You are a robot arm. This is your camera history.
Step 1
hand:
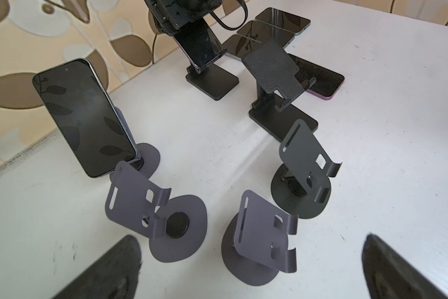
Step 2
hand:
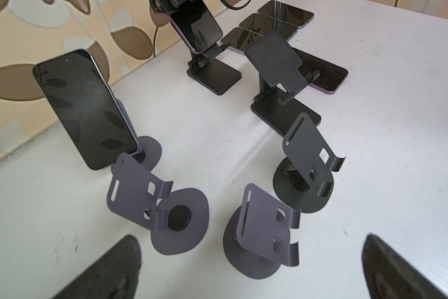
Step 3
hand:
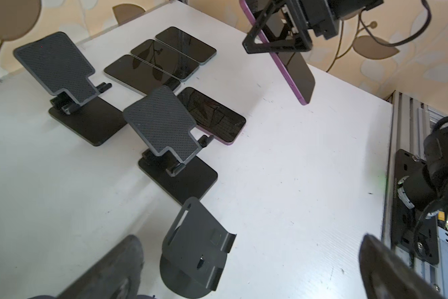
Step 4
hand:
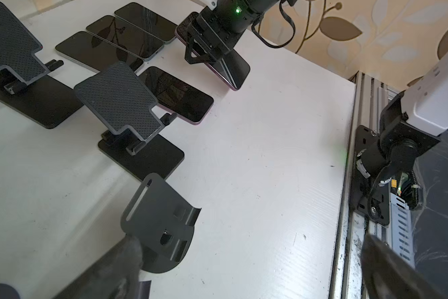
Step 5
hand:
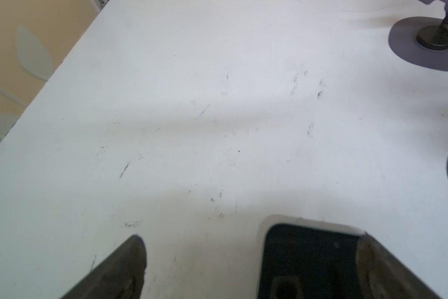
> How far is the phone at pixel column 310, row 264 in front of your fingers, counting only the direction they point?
2.2 cm
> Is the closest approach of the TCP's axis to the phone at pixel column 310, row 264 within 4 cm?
no
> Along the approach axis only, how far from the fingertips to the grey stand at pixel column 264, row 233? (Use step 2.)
9.5 cm
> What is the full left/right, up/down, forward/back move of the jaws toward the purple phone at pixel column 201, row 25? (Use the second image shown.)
left: 8.7 cm, up: 4.9 cm, forward: 37.3 cm
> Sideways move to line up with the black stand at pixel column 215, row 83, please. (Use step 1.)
left: 7.4 cm
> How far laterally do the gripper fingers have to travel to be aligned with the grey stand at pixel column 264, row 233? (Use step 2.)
right: 1.4 cm
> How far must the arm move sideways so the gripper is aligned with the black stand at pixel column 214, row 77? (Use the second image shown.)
left: 7.5 cm
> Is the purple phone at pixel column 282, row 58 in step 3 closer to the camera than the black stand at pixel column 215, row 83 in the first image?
yes
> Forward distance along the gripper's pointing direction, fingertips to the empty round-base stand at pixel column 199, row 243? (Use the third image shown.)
10.0 cm
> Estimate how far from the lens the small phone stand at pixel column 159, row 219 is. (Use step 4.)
23.9 cm
